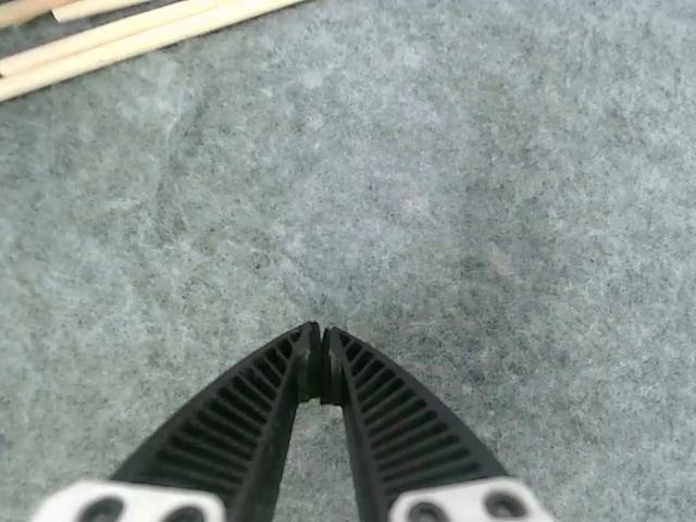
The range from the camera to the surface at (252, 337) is 16 centimetres.
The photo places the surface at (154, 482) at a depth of 8 centimetres.
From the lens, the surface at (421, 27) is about 18 centimetres away.
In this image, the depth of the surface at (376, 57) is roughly 18 centimetres.
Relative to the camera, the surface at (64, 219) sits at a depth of 15 centimetres.
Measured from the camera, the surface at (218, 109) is 16 centimetres away.
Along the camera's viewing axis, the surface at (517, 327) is 17 centimetres out.
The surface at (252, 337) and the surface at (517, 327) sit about 9 centimetres from each other.
